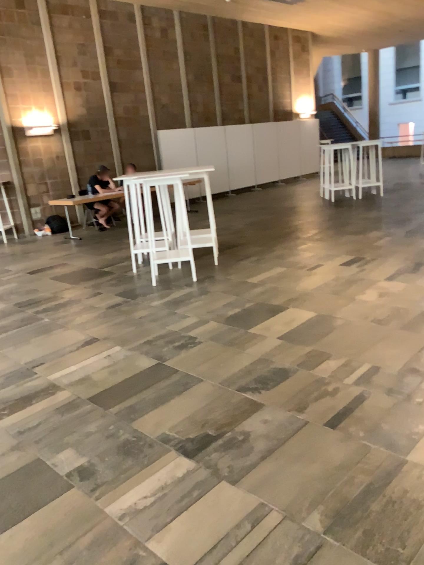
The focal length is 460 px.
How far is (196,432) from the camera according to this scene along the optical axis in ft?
8.00

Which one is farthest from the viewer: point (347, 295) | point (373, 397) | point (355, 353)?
point (347, 295)

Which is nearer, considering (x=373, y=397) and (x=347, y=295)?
(x=373, y=397)

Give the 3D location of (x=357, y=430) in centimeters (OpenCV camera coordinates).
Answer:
(73, 77, 231)

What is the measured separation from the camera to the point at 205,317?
4.03 m

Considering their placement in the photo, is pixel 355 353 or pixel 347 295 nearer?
pixel 355 353

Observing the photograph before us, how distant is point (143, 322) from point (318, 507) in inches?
97.8

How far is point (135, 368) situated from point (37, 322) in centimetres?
159

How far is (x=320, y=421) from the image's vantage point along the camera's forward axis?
242cm

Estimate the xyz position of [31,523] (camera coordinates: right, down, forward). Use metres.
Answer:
(-0.75, 1.03, 1.94)

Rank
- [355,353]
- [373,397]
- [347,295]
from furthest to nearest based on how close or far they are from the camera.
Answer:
[347,295] > [355,353] > [373,397]

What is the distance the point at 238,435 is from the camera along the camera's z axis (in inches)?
93.9

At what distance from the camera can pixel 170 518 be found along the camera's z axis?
1886mm

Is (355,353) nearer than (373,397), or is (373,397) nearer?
(373,397)

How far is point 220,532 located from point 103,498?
1.84 ft

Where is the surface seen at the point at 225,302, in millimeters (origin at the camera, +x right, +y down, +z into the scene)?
(133, 244, 4348)

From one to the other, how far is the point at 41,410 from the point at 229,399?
1.14 meters

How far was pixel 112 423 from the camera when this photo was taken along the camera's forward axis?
2.60 metres

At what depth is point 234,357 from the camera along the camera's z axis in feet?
10.7

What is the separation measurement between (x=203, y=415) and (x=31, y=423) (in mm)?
1008

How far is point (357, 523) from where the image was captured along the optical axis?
5.81 feet

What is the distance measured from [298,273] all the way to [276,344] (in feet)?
5.53

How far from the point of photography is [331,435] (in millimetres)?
2303
